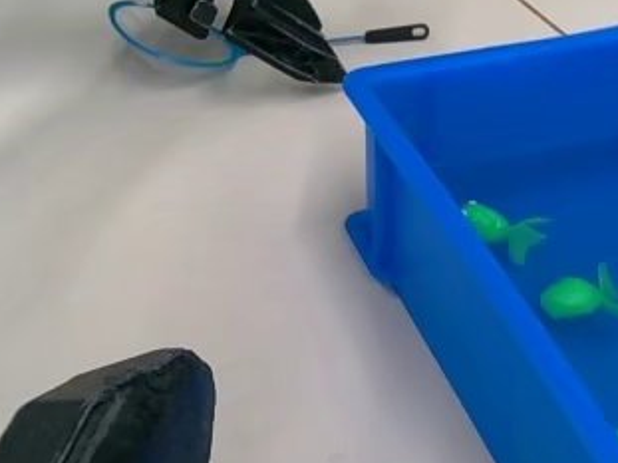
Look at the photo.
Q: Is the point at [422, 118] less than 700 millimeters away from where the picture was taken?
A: Yes.
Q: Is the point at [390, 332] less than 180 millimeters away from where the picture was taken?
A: No.
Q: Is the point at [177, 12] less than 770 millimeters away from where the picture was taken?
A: Yes.
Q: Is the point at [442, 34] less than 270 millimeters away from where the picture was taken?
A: No.
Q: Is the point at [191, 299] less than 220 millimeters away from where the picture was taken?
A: No.
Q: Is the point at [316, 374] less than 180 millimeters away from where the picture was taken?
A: No.
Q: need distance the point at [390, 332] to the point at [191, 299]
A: 85 millimeters.
